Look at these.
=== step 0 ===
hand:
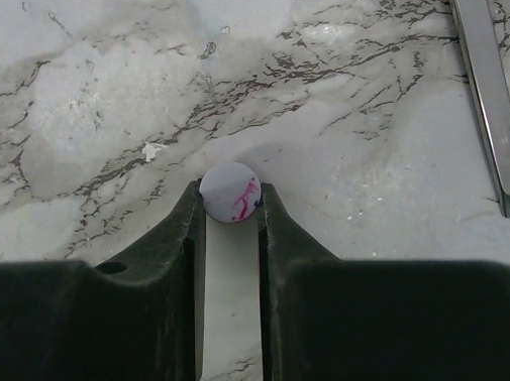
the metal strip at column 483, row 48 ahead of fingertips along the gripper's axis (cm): 3.2
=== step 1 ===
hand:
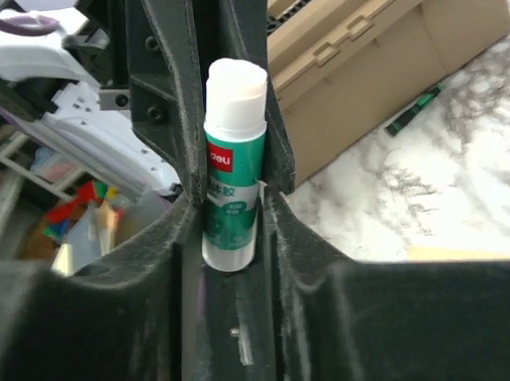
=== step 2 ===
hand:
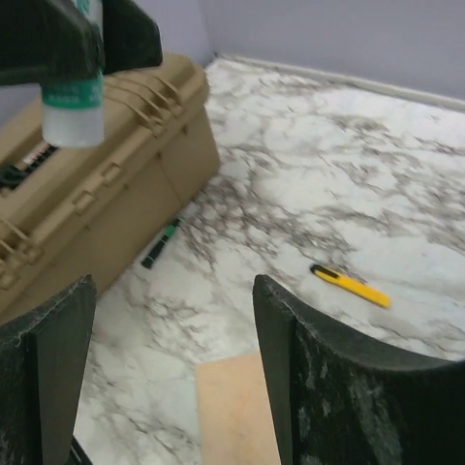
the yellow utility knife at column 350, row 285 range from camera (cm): 46.8
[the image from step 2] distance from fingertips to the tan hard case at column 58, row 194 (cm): 33.9
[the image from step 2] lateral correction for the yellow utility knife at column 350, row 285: right
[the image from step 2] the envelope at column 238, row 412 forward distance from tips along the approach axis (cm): 4.4
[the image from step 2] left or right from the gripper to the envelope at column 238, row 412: right
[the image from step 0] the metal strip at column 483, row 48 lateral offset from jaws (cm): right by 8.7
